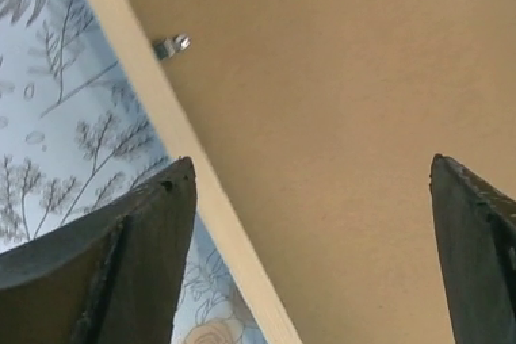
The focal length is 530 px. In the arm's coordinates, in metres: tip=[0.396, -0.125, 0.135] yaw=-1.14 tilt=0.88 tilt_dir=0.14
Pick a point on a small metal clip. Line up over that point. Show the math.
Small metal clip: at (165, 48)
Where the gripper would land: (238, 135)
Offset right in the image ≈ -0.034 m
Offset up in the image ≈ 0.042 m
Image right, in the arm's axes = (cos(yaw), sin(yaw)) = (cos(-1.14), sin(-1.14)) = (0.418, -0.909)
Image up, in the arm's axes = (-sin(yaw), cos(yaw)) = (0.909, 0.418)
Move = offset right × image right + offset up × image up = -0.034 × (0.418, -0.909) + 0.042 × (0.909, 0.418) = (0.024, 0.048) m
New position = tip + move = (0.396, -0.125) + (0.024, 0.048) = (0.420, -0.077) m
Distance to move = √(0.024² + 0.048²) = 0.054 m
Lined up to begin with (within 0.02 m)? 0.054 ≥ 0.02, so no
